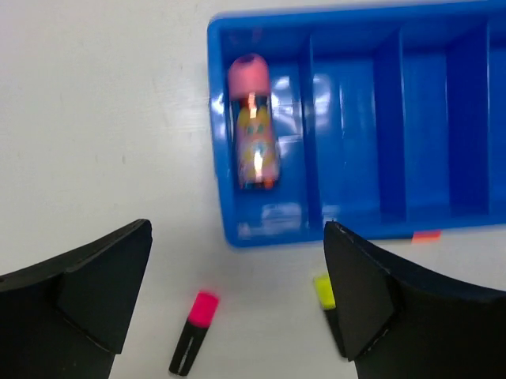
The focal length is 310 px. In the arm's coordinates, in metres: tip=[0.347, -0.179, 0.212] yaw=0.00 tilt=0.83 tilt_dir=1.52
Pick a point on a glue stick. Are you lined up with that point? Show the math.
Glue stick: at (253, 130)
Where the gripper would land if it went straight down: (234, 204)
Error right in the image ≈ 0.019 m
Error up in the image ≈ 0.068 m
Image right, in the arm's axes = (cos(yaw), sin(yaw)) = (cos(0.00), sin(0.00)) = (1.000, 0.000)
Image up, in the arm's axes = (-sin(yaw), cos(yaw)) = (0.000, 1.000)
Move = error right × image right + error up × image up = 0.019 × (1.000, 0.000) + 0.068 × (0.000, 1.000) = (0.019, 0.068) m
Goal = tip + move = (0.347, -0.179) + (0.019, 0.068) = (0.366, -0.111) m
Distance to move = √(0.019² + 0.068²) = 0.071 m
Lined up (within 0.02 m)? 0.071 ≥ 0.02, so no
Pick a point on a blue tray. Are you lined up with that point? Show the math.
Blue tray: at (427, 135)
Where the gripper would land if it went straight down: (234, 204)
Error right in the image ≈ 0.216 m
Error up in the image ≈ 0.070 m
Image right, in the arm's axes = (cos(yaw), sin(yaw)) = (cos(0.00), sin(0.00)) = (1.000, 0.000)
Image up, in the arm's axes = (-sin(yaw), cos(yaw)) = (0.000, 1.000)
Move = error right × image right + error up × image up = 0.216 × (1.000, 0.000) + 0.070 × (0.000, 1.000) = (0.216, 0.070) m
Goal = tip + move = (0.347, -0.179) + (0.216, 0.070) = (0.563, -0.109) m
Distance to move = √(0.216² + 0.070²) = 0.227 m
Lined up (within 0.02 m)? 0.227 ≥ 0.02, so no
